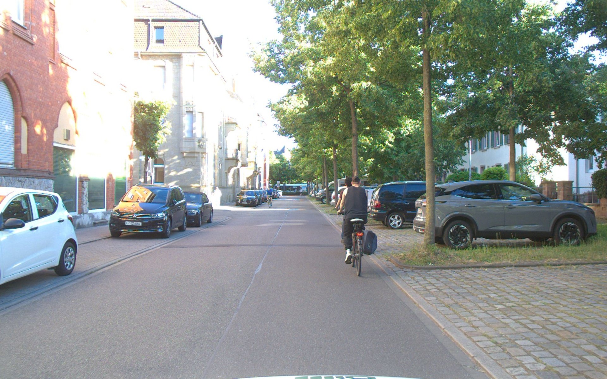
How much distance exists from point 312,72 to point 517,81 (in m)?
7.99

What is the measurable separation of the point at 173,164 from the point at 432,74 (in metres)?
32.4

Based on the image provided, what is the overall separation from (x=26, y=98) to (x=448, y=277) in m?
12.3

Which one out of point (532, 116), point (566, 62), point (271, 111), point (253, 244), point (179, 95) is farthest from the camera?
point (179, 95)

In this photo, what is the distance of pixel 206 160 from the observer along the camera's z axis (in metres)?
43.4

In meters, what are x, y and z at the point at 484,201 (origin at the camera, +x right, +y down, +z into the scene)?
(4.26, 0.34, 12.34)

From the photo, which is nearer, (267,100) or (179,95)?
(267,100)

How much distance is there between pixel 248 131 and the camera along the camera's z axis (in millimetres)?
63928

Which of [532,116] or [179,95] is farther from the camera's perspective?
[179,95]

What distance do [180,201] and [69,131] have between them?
438 cm

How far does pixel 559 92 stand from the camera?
20.0m

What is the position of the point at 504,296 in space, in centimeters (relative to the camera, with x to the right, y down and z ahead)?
(267, 142, 696)

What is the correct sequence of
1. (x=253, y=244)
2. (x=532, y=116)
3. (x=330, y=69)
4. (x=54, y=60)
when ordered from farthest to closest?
(x=532, y=116) > (x=54, y=60) > (x=253, y=244) > (x=330, y=69)

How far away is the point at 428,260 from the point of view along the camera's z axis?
390 inches

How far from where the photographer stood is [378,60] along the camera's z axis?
1078 cm

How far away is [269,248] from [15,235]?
653 cm

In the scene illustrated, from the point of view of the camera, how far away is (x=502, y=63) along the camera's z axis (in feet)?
34.9

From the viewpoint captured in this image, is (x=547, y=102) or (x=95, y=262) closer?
(x=95, y=262)

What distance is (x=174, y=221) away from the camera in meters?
17.1

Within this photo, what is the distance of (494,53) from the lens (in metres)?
9.20

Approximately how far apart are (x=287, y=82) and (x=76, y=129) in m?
10.1

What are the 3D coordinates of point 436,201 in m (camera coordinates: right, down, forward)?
(2.65, 0.30, 10.54)

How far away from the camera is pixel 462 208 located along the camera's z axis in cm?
1229
